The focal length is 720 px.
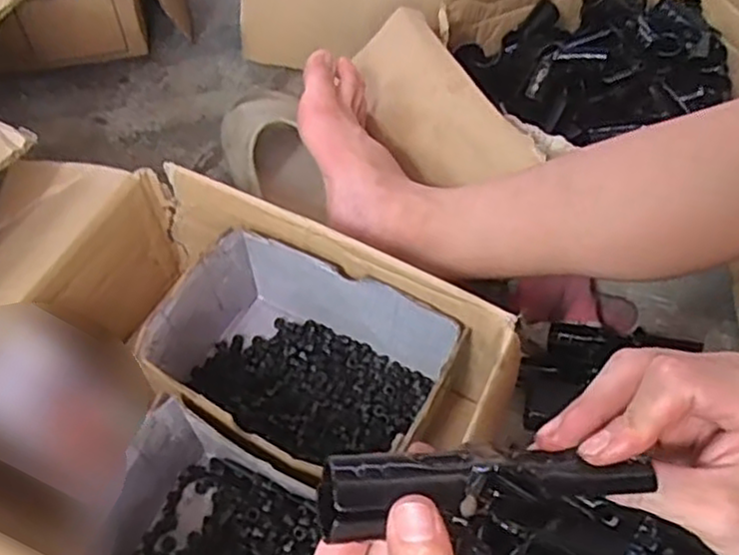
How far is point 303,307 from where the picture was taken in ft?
2.094

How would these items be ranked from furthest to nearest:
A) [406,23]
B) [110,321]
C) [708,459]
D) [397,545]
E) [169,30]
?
[169,30], [406,23], [110,321], [708,459], [397,545]

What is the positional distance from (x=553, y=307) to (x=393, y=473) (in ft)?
1.320

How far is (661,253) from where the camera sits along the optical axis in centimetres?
52.7

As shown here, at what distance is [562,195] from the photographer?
54.0cm

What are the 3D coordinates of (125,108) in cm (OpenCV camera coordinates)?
(-28.3, -19.6, 83.8)

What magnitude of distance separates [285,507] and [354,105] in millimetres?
366

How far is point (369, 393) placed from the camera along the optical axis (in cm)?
59.9

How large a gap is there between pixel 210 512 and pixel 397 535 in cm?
33.2

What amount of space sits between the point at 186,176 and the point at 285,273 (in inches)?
4.44

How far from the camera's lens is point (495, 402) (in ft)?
1.564

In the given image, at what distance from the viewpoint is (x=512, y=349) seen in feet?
1.623

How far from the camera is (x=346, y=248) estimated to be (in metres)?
0.554

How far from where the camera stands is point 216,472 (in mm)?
562

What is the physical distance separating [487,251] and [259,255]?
0.189 meters

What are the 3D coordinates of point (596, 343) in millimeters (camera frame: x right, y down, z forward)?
(198, 58, 630)

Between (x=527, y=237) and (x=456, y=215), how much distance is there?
6.1cm

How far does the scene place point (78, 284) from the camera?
54.6cm

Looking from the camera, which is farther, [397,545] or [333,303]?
[333,303]

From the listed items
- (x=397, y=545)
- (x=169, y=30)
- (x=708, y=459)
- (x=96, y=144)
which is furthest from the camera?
(x=169, y=30)

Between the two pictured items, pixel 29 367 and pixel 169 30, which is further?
pixel 169 30

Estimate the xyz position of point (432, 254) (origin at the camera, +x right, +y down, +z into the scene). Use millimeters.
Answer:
(52, -19, 594)

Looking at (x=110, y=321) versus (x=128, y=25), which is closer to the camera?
(x=110, y=321)
